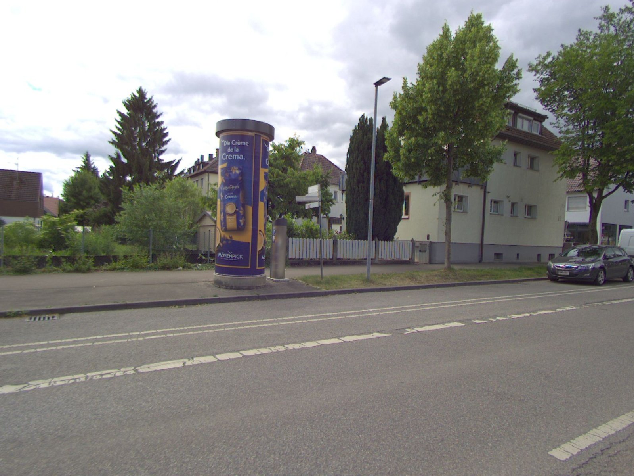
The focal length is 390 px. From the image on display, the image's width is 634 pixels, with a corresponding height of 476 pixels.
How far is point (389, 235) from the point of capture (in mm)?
18953

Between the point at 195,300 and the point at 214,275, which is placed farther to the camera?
the point at 214,275

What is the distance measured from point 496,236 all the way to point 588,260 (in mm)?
7735

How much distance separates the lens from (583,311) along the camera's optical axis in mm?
8372

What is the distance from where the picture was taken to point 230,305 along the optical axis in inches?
312

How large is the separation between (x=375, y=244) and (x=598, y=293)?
860cm

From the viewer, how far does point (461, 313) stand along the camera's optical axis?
801 centimetres

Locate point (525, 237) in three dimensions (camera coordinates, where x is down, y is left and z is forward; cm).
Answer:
(-3, -1279, 2481)

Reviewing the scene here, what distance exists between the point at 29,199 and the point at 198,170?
2053cm

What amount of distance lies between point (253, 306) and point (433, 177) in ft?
35.4

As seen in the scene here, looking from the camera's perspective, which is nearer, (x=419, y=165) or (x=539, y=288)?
(x=539, y=288)

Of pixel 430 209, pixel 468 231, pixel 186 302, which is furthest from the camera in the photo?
pixel 468 231

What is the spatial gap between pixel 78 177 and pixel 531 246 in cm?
7983

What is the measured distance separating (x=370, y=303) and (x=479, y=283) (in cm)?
642

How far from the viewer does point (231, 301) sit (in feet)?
27.2

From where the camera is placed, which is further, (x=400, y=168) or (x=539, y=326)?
(x=400, y=168)

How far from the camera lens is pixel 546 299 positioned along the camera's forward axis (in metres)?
10.1

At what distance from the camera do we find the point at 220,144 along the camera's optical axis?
33.2 ft

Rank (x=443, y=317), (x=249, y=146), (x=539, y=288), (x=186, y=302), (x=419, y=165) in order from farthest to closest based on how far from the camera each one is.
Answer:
(x=419, y=165)
(x=539, y=288)
(x=249, y=146)
(x=186, y=302)
(x=443, y=317)

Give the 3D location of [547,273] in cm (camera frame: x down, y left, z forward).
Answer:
(139, -937, 1650)

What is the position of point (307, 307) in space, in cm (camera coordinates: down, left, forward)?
(138, 21, 807)

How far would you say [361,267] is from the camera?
1468 cm

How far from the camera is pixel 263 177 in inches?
417
